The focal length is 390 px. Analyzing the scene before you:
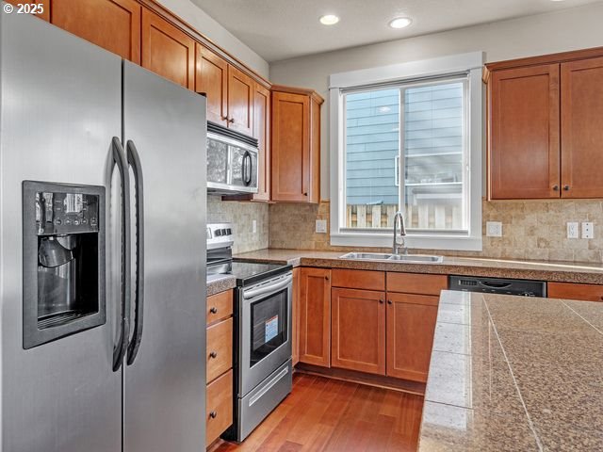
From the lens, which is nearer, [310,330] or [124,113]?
[124,113]

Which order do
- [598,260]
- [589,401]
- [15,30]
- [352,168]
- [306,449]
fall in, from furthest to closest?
[352,168] > [598,260] > [306,449] > [15,30] > [589,401]

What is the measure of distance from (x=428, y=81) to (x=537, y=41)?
78 centimetres

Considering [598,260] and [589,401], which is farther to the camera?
[598,260]

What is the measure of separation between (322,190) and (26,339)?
274 cm

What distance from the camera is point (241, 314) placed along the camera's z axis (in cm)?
202

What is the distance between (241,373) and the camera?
6.66 feet

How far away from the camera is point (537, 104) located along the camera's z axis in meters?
2.53

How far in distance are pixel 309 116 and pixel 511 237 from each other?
1.83m

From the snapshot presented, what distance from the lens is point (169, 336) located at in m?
1.44

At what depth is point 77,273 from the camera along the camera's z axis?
1117 millimetres

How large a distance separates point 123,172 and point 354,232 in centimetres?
247

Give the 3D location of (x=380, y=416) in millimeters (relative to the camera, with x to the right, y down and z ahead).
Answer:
(481, 1167, 2355)

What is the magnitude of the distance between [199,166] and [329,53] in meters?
2.33

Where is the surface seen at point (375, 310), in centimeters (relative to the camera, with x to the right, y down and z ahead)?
(52, 59, 269)

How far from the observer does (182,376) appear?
1.53 m

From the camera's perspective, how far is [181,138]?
4.86 ft

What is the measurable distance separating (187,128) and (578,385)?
143cm

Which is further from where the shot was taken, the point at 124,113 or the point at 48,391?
the point at 124,113

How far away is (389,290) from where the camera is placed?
8.66ft

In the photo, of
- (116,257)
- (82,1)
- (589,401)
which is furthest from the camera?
(82,1)

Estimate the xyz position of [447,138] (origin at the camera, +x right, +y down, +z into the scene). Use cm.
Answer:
(118, -71, 313)

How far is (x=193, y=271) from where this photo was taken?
5.14 feet
